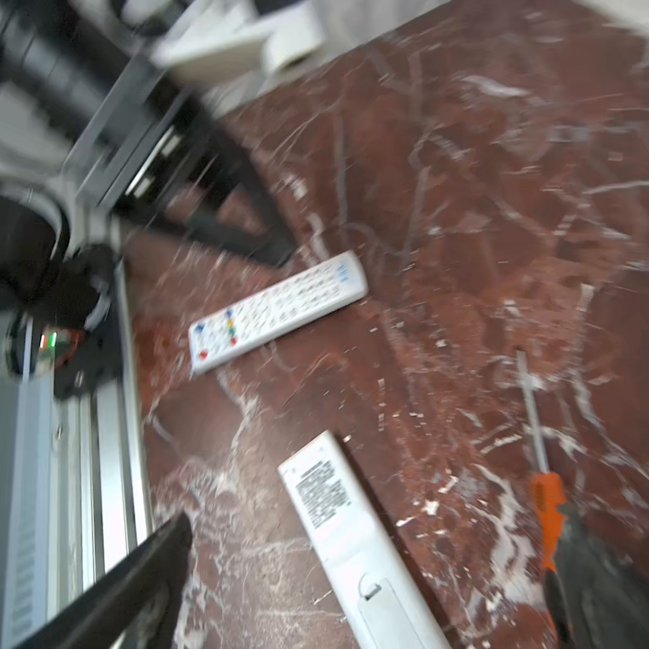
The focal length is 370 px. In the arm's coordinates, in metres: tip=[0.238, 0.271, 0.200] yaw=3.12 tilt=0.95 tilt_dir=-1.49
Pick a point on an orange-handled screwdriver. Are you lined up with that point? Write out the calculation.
Orange-handled screwdriver: at (547, 494)
Going straight down, the gripper lands at: (404, 531)
Offset right in the image ≈ 0.099 m
Offset up in the image ≈ 0.020 m
Image right, in the arm's axes = (cos(yaw), sin(yaw)) = (cos(3.12), sin(3.12)) = (-1.000, 0.022)
Image up, in the arm's axes = (-sin(yaw), cos(yaw)) = (-0.022, -1.000)
Move = offset right × image right + offset up × image up = 0.099 × (-1.000, 0.022) + 0.020 × (-0.022, -1.000) = (-0.099, -0.018) m
New position = tip + move = (0.238, 0.271) + (-0.099, -0.018) = (0.139, 0.253) m
Distance to move = √((-0.099)² + (-0.018)²) = 0.101 m
Lined up (within 0.02 m)? 0.101 ≥ 0.02, so no
